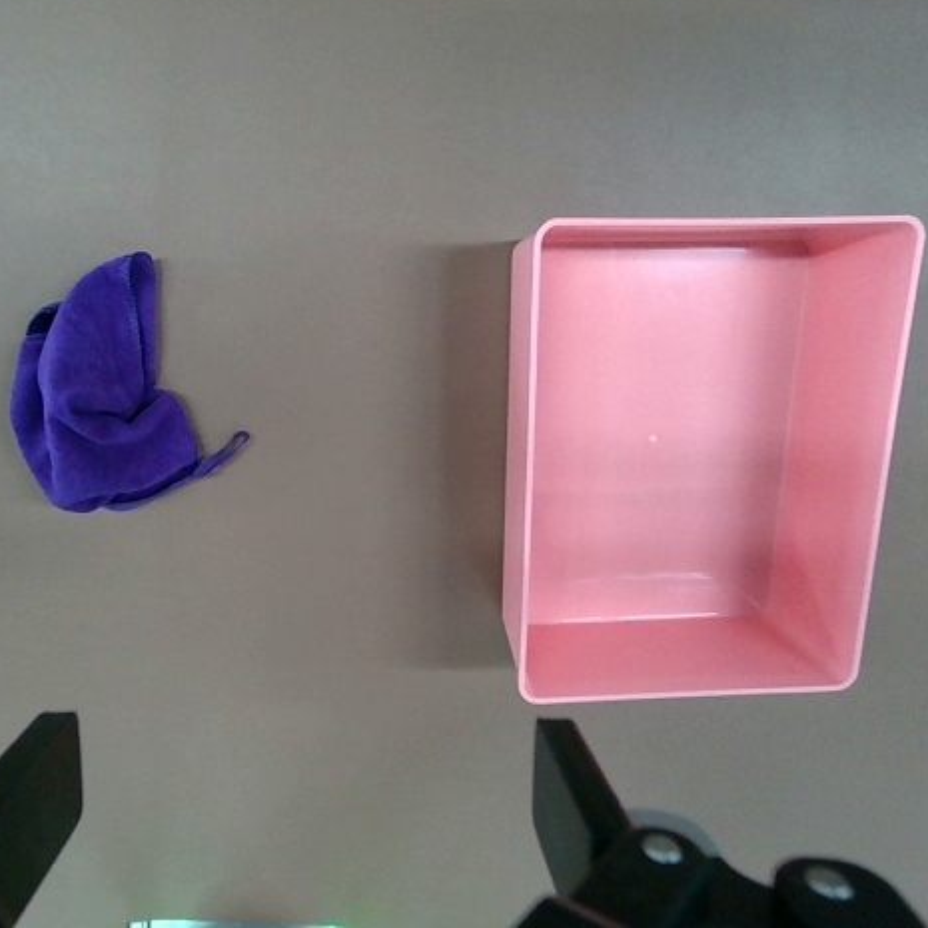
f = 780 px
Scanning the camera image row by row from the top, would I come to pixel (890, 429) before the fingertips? Yes.
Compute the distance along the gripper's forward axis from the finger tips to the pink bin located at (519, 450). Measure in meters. 0.359 m.
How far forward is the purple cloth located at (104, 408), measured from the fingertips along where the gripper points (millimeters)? 352 mm.
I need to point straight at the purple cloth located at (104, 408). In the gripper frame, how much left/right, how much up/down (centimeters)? 15.7 cm left, then 4.9 cm up.
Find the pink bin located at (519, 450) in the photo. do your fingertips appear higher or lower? Lower.
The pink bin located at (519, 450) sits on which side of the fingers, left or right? Right.
